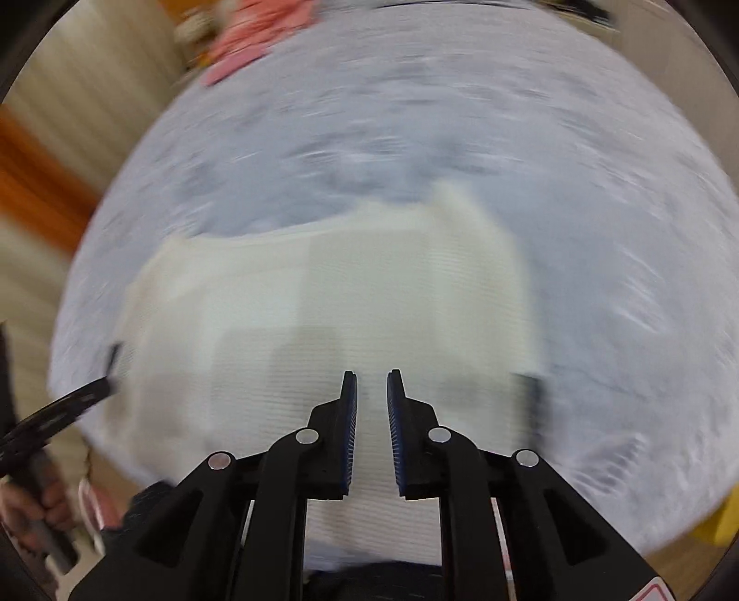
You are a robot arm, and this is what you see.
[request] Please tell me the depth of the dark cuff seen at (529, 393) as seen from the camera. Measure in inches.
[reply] ~6.9 inches.
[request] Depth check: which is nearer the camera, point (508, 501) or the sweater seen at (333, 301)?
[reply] Point (508, 501).
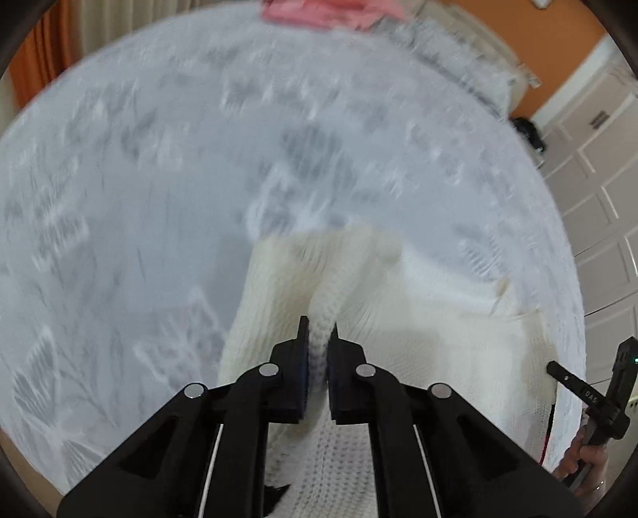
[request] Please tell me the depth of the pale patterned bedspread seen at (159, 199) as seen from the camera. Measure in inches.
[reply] ~7.0 inches.
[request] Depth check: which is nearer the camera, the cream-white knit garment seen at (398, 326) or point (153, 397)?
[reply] Point (153, 397).
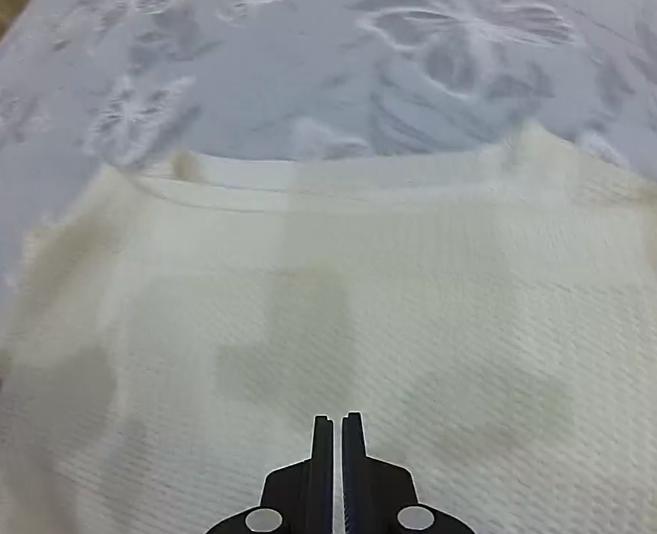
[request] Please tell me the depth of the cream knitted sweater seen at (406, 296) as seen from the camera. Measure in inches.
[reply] ~7.8 inches.
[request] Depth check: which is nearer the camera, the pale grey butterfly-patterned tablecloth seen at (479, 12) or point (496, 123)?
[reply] Point (496, 123).
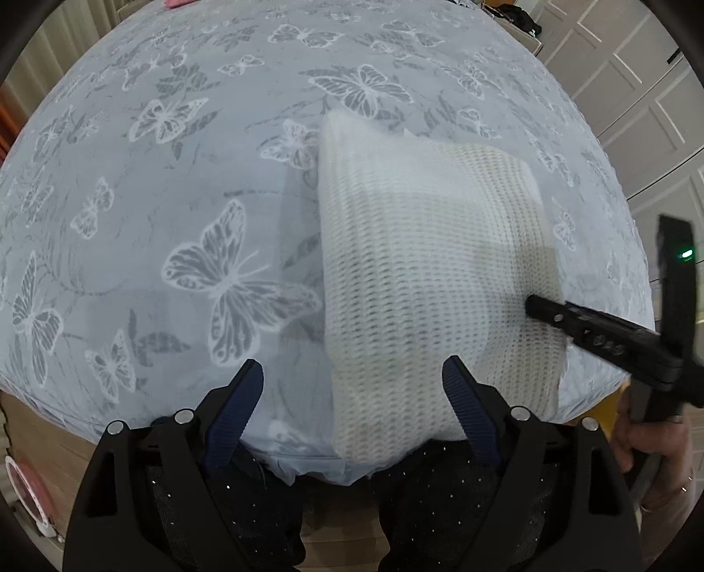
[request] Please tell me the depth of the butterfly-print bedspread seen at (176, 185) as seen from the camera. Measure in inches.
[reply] ~8.5 inches.
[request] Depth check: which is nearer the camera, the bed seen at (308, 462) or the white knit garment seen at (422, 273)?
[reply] The white knit garment.
